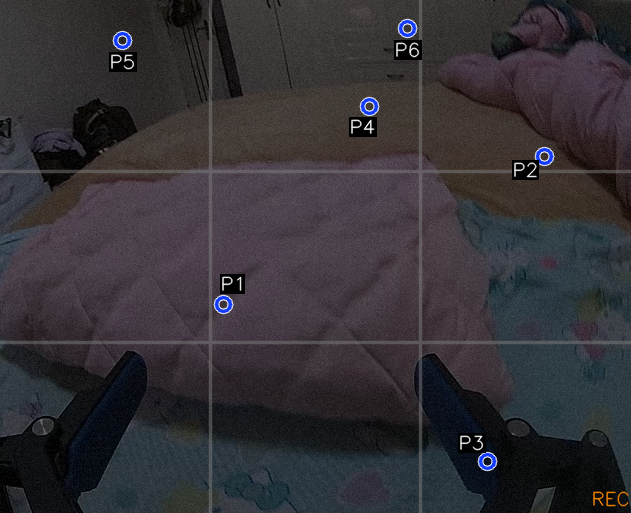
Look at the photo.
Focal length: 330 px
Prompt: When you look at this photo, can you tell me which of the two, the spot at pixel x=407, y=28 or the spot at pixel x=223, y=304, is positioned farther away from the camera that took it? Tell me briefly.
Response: The spot at pixel x=407, y=28, by depth.

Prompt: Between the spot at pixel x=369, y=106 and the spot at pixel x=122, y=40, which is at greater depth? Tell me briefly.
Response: The spot at pixel x=122, y=40, I'd say.

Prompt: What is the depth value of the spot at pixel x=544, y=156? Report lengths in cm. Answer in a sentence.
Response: That's 59.8cm.

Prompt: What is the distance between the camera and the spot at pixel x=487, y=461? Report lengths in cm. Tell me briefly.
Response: 6.1cm from the camera.

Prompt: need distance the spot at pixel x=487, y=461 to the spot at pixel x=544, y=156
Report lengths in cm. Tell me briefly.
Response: Best guess: 77.2cm.

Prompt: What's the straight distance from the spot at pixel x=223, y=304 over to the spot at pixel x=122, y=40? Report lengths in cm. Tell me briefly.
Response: approx 318.9cm

